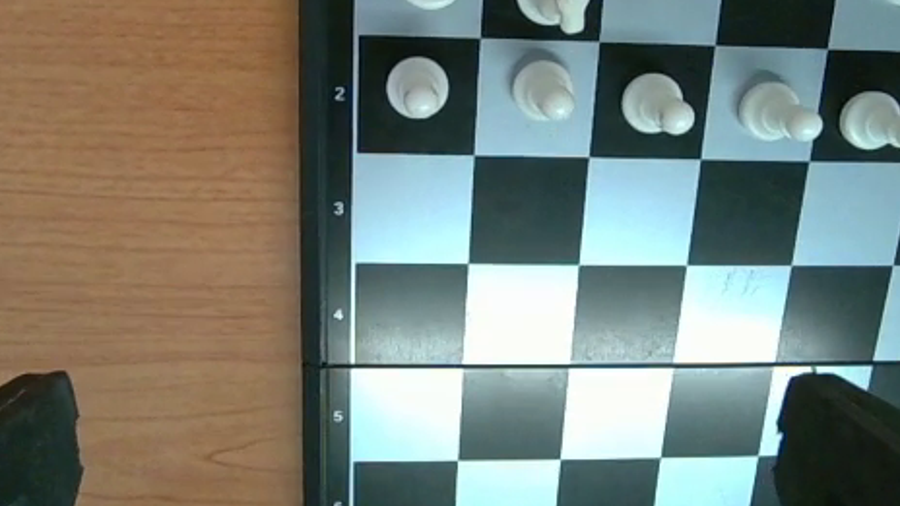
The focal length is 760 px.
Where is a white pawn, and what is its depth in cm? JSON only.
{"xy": [871, 123], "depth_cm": 20.1}
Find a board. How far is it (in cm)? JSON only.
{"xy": [561, 318], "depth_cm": 21.9}
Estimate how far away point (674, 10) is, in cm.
19.8
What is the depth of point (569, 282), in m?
0.216
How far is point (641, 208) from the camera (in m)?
0.211
